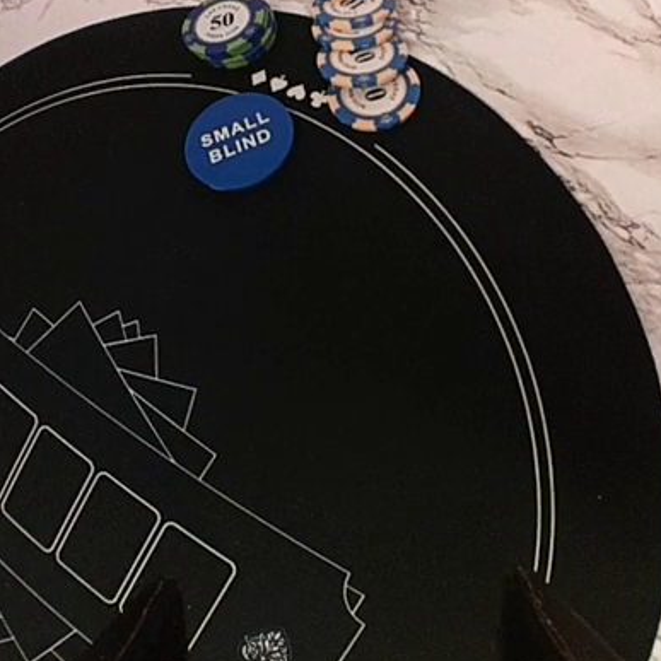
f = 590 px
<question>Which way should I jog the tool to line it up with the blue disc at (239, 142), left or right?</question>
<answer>left</answer>
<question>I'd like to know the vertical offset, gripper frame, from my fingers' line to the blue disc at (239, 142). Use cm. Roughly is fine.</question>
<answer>up by 5 cm</answer>
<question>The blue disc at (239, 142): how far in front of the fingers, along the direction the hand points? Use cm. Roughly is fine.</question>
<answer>19 cm</answer>
